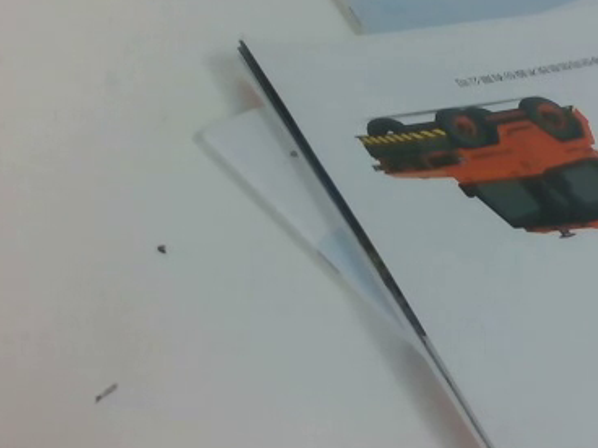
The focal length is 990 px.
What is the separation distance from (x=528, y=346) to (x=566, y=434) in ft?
0.09

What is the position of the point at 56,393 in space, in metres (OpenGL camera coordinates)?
(-0.061, -0.043, -0.256)

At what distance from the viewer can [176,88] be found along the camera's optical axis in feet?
1.09

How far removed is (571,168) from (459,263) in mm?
63

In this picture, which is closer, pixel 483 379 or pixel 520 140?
pixel 483 379

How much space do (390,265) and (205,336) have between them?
0.06 m

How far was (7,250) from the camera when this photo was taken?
283mm

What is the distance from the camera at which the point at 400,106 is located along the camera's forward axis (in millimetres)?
337

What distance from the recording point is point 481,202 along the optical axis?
30.9 cm

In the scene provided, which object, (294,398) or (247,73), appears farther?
(247,73)

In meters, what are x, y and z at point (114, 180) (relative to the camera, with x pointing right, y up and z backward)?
(-0.056, 0.013, -0.303)

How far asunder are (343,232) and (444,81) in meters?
0.09

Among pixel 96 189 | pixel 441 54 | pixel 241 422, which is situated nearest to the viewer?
pixel 241 422

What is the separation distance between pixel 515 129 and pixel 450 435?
0.411ft

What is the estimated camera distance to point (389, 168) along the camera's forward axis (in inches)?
12.38

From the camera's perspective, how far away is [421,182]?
31.3 centimetres

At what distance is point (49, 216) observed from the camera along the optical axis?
293 millimetres

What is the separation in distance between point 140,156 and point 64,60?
0.05 metres

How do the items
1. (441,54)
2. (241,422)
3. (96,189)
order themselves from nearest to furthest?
(241,422) → (96,189) → (441,54)

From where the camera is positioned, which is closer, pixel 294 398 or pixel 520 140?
pixel 294 398

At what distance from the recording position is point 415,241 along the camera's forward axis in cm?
29.3

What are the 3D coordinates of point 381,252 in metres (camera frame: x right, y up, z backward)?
(0.024, -0.008, -0.288)

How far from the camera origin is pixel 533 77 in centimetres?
36.1
